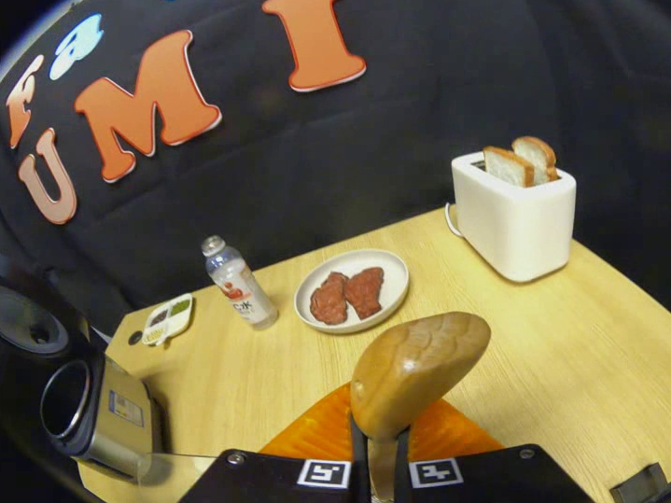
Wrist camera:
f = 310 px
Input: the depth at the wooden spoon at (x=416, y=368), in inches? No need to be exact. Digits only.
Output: 3
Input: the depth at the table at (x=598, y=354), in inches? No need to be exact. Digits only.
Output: 9
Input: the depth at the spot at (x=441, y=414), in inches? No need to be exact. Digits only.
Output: 4
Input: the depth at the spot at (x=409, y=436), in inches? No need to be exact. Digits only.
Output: 3
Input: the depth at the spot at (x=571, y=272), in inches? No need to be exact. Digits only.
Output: 14
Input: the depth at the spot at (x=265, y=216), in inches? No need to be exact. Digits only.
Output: 26
